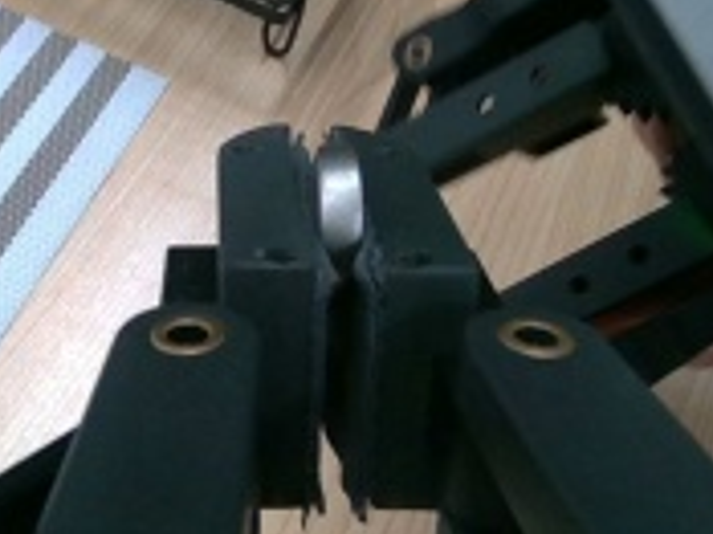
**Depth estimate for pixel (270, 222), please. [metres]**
0.091 m

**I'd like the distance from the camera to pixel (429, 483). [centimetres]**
9.2 cm

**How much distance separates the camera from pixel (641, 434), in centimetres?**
6.8 cm

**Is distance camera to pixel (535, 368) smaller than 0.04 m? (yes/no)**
No

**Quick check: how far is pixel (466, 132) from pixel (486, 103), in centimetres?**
0.6 cm

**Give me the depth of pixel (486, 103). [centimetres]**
16.7 cm

